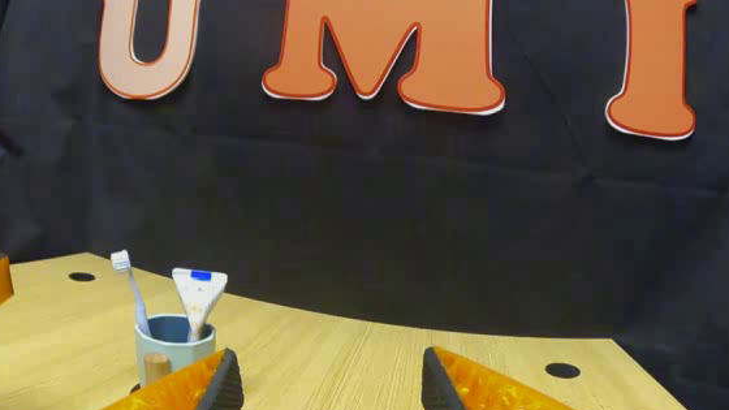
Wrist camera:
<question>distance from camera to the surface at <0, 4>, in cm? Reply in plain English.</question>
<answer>In camera coordinates, the surface at <0, 4> has a depth of 55.4 cm.</answer>
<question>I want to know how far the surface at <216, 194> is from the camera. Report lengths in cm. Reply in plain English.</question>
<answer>By my estimate, the surface at <216, 194> is 67.8 cm from the camera.</answer>
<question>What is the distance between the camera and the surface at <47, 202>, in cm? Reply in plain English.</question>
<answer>The surface at <47, 202> lies at roughly 70.2 cm from the camera.</answer>
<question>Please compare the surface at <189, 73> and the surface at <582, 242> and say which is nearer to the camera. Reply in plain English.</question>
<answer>Of the two, the surface at <189, 73> and the surface at <582, 242>, the one nearest the camera is the surface at <582, 242>.</answer>
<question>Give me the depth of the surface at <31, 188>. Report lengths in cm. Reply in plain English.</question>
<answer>Relative to the camera, the surface at <31, 188> sits at a depth of 68.1 cm.</answer>
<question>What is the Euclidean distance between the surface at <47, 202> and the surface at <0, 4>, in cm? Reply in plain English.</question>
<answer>Straight-line distance, the surface at <47, 202> to the surface at <0, 4>: 54.7 cm.</answer>
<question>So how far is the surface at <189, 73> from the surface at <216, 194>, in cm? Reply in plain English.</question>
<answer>The distance from the surface at <189, 73> to the surface at <216, 194> is 24.8 cm.</answer>
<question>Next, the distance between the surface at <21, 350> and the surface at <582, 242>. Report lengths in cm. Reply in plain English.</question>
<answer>The direct distance between the surface at <21, 350> and the surface at <582, 242> works out to 79.0 cm.</answer>
